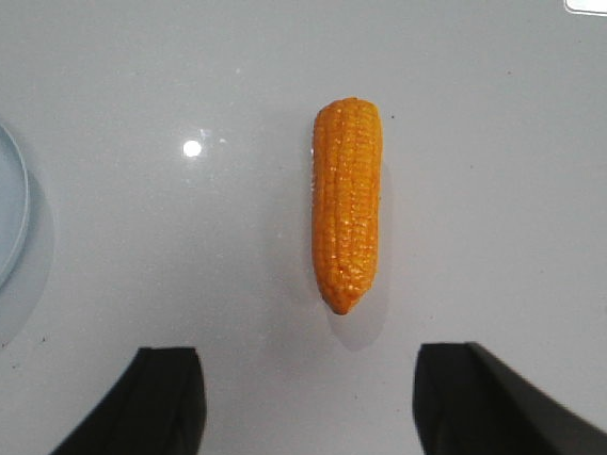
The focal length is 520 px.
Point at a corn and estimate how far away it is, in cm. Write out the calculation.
Position in the image: (348, 133)
Opposite edges: (347, 98), (347, 312)
Span in the image = 312 - 98 = 214 px
Real span ~ 13.0 cm
Depth = focal length * real span / span in the image = 520 * 13.0 / 214 = 31.6 cm
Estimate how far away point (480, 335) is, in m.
0.314
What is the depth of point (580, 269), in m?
0.328
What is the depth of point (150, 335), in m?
0.314
